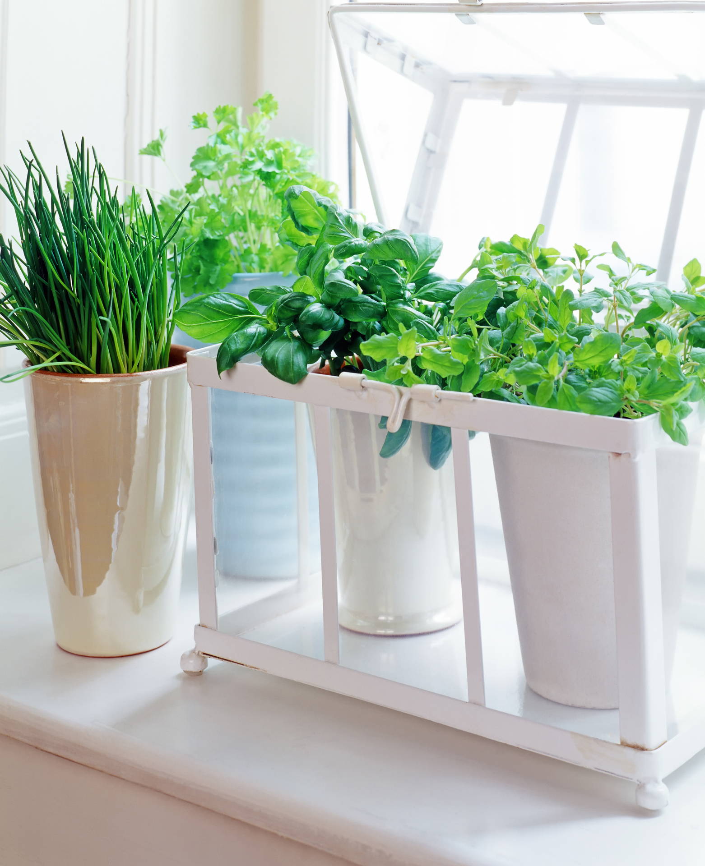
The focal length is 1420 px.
Question: What is the length of the cream ceramic pot @ (111, 501) at its widest or tallest, whichever is longer? A rough figure will do. Answer in a sentence.
Answer: The longest side of the cream ceramic pot @ (111, 501) is approximately 186 millimeters.

Question: What is the length of the vertical frame bar @ (637, 600) at its widest or tallest, whichever is longer? A rough figure will do. Answer in a sentence.
Answer: The longest side of the vertical frame bar @ (637, 600) is approximately 161 millimeters.

Question: What is the length of the potted herb @ (244, 266) at its widest or tallest, whichever is longer? A rough figure will do. Answer in a sentence.
Answer: The longest side of the potted herb @ (244, 266) is approximately 345 millimeters.

